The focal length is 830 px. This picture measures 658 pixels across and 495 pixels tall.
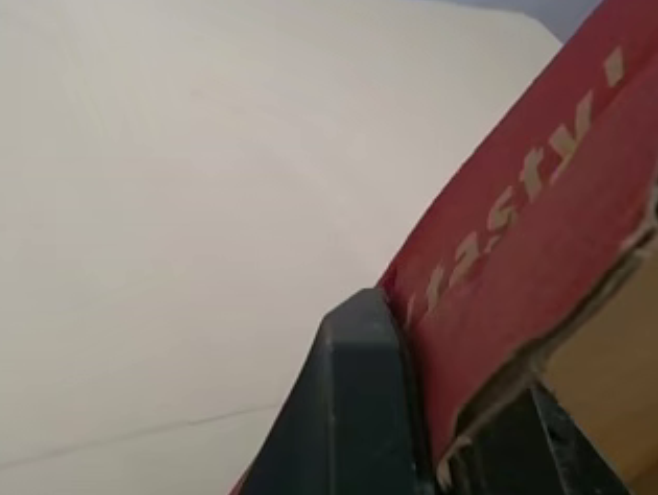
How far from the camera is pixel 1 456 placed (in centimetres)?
26.6

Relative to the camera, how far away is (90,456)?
279 mm

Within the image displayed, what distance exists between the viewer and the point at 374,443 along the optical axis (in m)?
0.065

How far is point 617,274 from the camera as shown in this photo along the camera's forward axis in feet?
0.194

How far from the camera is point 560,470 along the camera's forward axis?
0.215ft

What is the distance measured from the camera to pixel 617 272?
59 millimetres
